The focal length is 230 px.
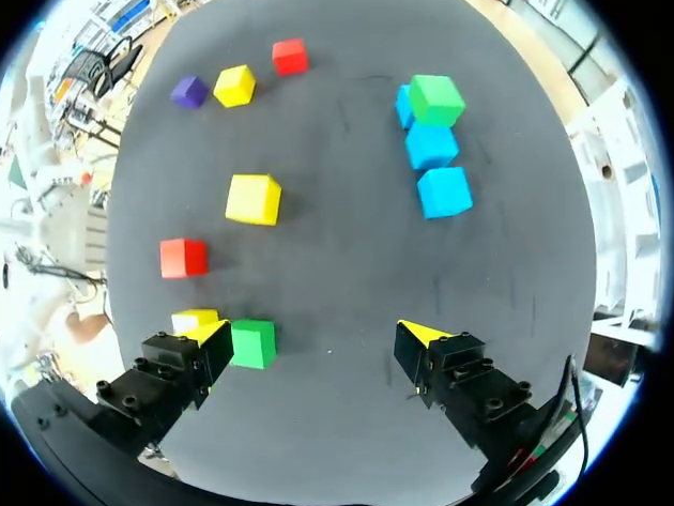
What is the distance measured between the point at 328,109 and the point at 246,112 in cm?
8.3

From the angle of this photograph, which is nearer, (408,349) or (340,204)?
(408,349)

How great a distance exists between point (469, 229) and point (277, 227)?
15.7 centimetres

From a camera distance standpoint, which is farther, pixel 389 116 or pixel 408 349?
pixel 389 116

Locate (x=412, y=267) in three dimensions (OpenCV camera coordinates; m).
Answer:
(0.058, 0.012, 0.167)

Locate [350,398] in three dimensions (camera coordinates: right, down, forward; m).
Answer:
(0.013, 0.125, 0.165)

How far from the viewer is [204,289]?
17.5cm

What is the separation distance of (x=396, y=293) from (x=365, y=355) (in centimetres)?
5.5

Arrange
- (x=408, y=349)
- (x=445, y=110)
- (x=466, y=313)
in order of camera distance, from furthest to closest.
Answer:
(x=466, y=313) > (x=445, y=110) > (x=408, y=349)

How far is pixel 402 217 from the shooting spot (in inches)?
6.63

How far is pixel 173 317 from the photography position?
14.3cm

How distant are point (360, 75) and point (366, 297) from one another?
8.34 inches

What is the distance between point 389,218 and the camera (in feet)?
0.554

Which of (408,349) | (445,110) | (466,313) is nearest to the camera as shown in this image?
(408,349)

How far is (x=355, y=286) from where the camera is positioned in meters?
0.168

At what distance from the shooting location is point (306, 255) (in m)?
0.171

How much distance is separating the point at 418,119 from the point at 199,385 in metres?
0.195

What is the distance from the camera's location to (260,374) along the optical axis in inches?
6.67

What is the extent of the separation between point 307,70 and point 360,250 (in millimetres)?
195

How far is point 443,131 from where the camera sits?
140 mm

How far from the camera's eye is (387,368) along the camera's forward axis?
0.165 metres

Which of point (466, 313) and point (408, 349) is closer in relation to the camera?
point (408, 349)

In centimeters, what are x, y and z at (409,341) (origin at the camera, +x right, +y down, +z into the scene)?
(3.2, 3.8, 8.9)
